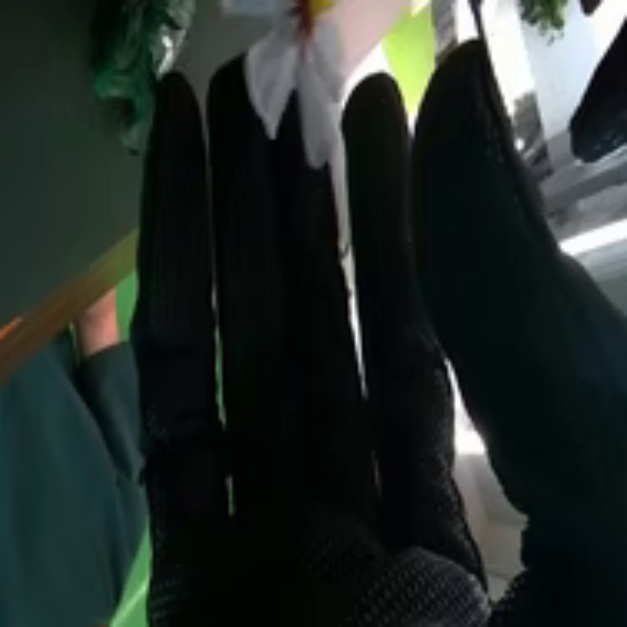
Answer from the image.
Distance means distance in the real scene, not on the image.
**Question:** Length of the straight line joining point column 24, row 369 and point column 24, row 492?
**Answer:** 11.8 cm

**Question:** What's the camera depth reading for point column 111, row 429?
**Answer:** 73.4 cm

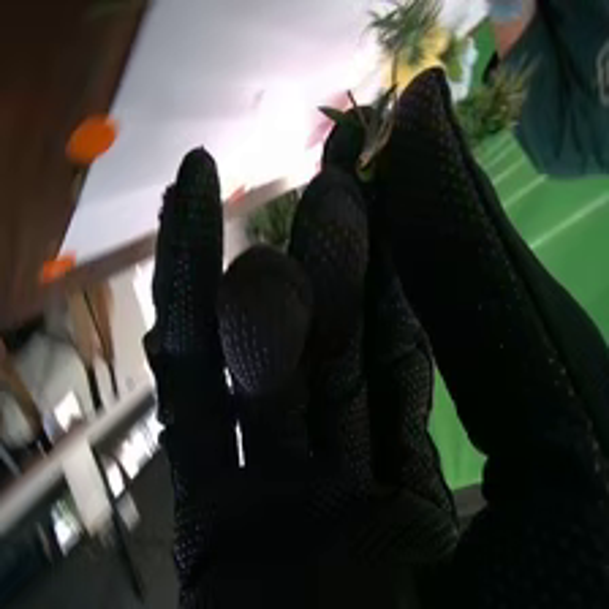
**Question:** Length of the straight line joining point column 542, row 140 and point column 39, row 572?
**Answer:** 119.8 cm

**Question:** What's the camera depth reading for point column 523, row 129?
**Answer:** 75.8 cm

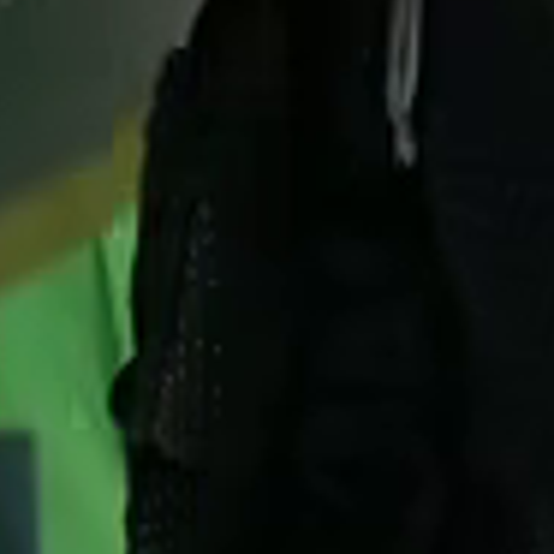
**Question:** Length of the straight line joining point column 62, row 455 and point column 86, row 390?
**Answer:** 7.5 cm

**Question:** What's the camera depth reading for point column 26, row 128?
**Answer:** 26.3 cm

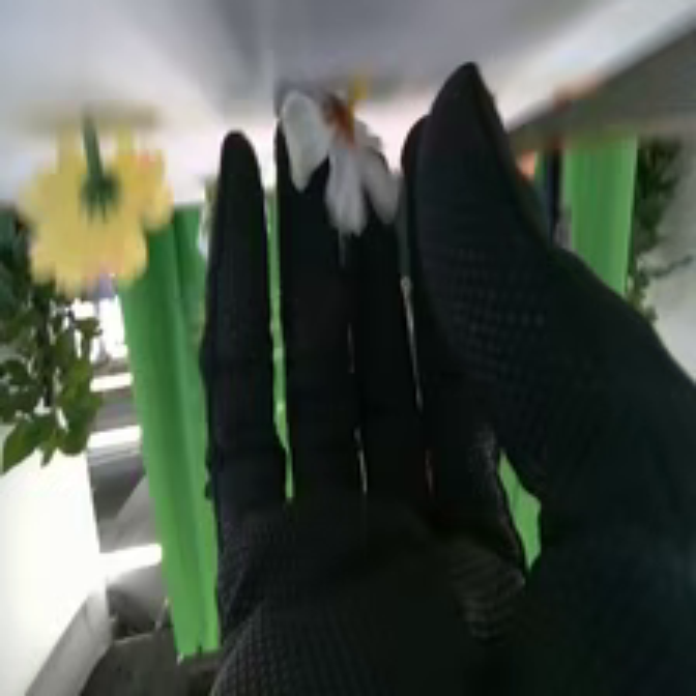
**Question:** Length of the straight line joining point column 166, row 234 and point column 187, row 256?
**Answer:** 7.4 cm

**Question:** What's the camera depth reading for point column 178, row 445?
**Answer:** 124.7 cm

